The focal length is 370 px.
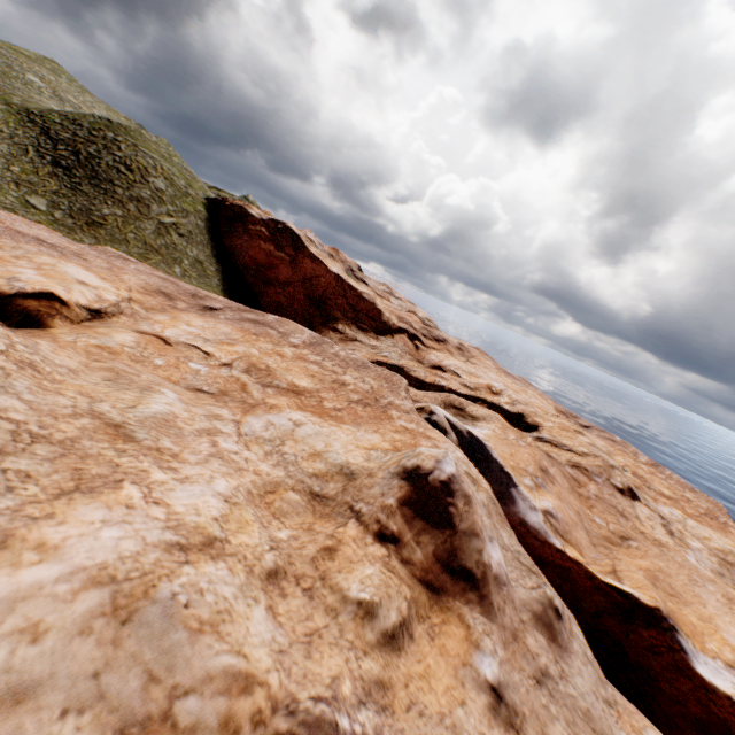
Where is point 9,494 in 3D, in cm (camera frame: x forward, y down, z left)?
(789, 272, 768)

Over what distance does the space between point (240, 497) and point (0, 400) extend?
22.0ft

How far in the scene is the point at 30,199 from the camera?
2644 centimetres

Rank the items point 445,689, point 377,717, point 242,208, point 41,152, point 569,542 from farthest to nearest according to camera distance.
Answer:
point 242,208
point 41,152
point 569,542
point 445,689
point 377,717

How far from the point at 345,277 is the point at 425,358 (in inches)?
511

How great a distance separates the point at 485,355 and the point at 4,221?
49866mm

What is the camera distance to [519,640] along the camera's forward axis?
11.4 metres

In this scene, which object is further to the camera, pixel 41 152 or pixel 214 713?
pixel 41 152

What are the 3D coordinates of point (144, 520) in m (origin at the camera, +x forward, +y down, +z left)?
(8.67, 3.62, 5.27)

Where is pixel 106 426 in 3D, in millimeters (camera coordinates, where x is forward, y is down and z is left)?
(11070, 1782, 7870)

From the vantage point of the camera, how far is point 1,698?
17.5ft

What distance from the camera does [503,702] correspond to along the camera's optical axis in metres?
9.63

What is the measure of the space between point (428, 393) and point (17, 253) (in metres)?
25.1

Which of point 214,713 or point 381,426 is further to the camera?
point 381,426

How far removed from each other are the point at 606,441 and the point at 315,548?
5157 centimetres

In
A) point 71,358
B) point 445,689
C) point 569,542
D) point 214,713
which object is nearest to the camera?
point 214,713

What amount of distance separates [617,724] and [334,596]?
1054 centimetres

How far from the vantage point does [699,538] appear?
3559cm

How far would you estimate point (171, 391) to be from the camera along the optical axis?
15.5 meters

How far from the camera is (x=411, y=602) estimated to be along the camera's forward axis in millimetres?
10656

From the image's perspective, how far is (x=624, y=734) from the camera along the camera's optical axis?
11.6 metres

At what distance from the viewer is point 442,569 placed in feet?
39.2
